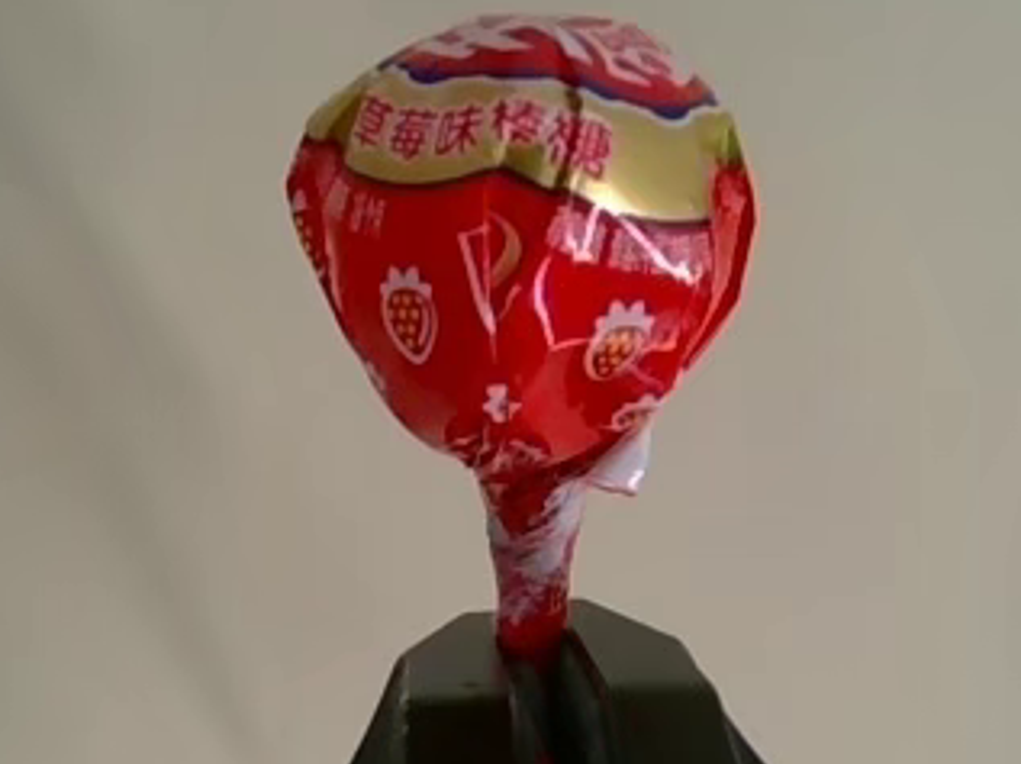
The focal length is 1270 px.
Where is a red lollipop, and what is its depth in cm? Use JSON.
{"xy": [529, 288], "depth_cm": 7.4}
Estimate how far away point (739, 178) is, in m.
0.081
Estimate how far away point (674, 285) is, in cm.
7.7
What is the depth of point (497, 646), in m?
0.090
